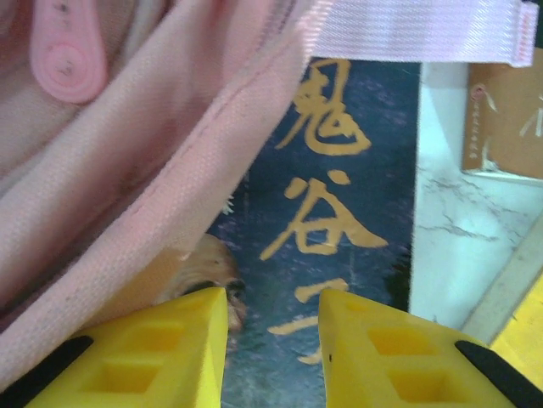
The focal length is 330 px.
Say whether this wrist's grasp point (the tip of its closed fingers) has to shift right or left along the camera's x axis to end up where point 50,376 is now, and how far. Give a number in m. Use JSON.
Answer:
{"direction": "left", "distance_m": 0.037}

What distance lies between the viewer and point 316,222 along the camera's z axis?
5.12 inches

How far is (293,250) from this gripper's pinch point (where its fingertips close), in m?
0.04

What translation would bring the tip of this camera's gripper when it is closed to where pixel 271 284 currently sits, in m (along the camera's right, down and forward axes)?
(0.000, 0.002, 0.032)

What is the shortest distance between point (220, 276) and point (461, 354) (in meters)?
0.08

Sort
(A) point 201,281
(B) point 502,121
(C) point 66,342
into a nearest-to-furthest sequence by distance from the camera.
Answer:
(C) point 66,342
(A) point 201,281
(B) point 502,121

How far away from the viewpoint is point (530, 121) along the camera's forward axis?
157mm

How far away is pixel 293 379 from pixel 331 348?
0.06 meters

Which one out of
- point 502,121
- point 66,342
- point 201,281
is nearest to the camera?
point 66,342

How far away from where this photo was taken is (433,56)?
0.425 ft

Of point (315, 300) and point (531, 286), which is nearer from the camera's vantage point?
point (315, 300)

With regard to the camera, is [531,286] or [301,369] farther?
[531,286]

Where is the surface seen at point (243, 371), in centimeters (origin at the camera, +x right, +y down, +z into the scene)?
(-1.0, 6.4, 12.5)

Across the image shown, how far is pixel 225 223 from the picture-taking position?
12.4 centimetres

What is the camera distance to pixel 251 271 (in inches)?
4.95

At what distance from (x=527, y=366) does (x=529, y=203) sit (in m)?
0.08

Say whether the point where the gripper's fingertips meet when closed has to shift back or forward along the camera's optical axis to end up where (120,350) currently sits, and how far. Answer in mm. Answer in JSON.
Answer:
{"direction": "back", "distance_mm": 34}

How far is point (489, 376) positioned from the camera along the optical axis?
54mm

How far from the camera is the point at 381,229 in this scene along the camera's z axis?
133mm

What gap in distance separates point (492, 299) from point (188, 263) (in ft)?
0.49

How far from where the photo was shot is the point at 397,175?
0.434 ft

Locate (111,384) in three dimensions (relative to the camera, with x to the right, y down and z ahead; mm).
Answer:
(-29, 33, 60)

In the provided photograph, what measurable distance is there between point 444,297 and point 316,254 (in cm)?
7.7

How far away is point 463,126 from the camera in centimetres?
16.4

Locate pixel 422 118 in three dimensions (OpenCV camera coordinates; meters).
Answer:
(0.074, -0.041, 0.160)

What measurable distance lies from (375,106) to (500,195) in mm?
92

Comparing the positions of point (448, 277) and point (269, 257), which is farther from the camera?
point (448, 277)
